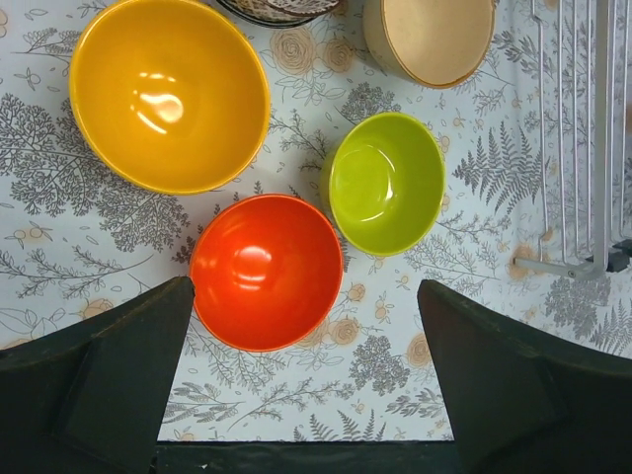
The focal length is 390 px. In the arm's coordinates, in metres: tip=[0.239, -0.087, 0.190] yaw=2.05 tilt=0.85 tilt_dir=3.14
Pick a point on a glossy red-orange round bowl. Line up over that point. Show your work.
Glossy red-orange round bowl: pixel (267, 261)
Going straight down, the gripper lands at: (215, 240)
Error right in the image ≈ 0.044 m
Error up in the image ≈ -0.022 m
Image right, in the arm's axes = (cos(yaw), sin(yaw)) = (cos(2.05), sin(2.05)) = (-0.461, 0.887)
Image up, in the arm's axes = (-sin(yaw), cos(yaw)) = (-0.887, -0.461)
Move = error right × image right + error up × image up = 0.044 × (-0.461, 0.887) + (-0.022) × (-0.887, -0.461) = (-0.001, 0.049) m
New position = tip + move = (0.239, -0.087) + (-0.001, 0.049) = (0.238, -0.038) m
Length of the move = √((-0.001)² + 0.049²) = 0.049 m
Already lined up (within 0.02 m)? 0.049 ≥ 0.02, so no
